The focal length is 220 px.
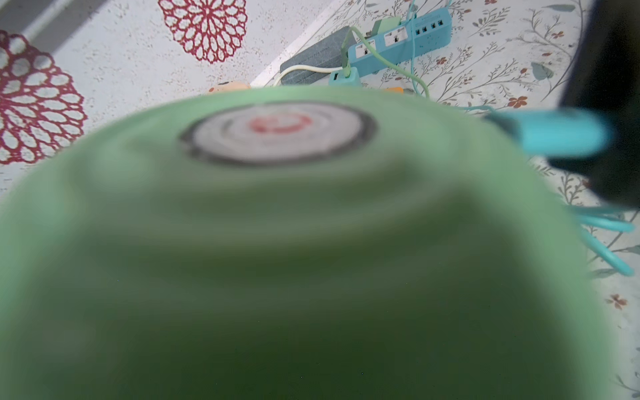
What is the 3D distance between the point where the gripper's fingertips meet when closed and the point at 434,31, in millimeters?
418

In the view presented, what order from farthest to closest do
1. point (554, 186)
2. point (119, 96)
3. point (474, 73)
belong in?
point (119, 96) → point (474, 73) → point (554, 186)

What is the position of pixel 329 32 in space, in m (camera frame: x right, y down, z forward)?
(0.059, -0.359, 0.516)

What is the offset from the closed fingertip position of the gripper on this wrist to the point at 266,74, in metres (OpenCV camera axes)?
(-0.093, -0.336, 0.455)

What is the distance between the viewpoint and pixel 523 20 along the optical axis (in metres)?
0.313

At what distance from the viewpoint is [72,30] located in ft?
1.138

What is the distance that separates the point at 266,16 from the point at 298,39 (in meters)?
0.093

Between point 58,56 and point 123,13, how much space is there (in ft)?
0.389

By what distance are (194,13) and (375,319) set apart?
0.553m

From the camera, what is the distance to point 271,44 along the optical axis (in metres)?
0.523

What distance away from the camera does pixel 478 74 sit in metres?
0.309

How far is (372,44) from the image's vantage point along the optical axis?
382 mm

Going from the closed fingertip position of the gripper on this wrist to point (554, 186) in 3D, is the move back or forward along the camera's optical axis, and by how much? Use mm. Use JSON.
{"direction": "forward", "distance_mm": 126}

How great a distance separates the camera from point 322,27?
557 millimetres

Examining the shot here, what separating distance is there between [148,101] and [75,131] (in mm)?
131

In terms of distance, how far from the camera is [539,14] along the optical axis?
306 mm

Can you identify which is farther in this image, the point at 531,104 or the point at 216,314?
the point at 531,104

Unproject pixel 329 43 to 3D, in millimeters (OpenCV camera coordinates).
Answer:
(50, -285, 439)

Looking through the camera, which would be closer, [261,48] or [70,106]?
[70,106]

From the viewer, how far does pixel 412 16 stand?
1.263 ft

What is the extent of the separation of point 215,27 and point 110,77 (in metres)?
0.212

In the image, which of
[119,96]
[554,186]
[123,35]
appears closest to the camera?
[554,186]

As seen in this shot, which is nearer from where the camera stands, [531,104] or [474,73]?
[531,104]

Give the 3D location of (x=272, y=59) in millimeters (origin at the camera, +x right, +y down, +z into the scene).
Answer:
(-76, -314, 542)

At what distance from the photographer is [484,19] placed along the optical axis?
34.2cm

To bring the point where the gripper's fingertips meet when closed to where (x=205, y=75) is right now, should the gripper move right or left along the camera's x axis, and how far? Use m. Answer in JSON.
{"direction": "left", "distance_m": 0.212}

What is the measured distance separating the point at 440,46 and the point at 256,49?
0.374 metres
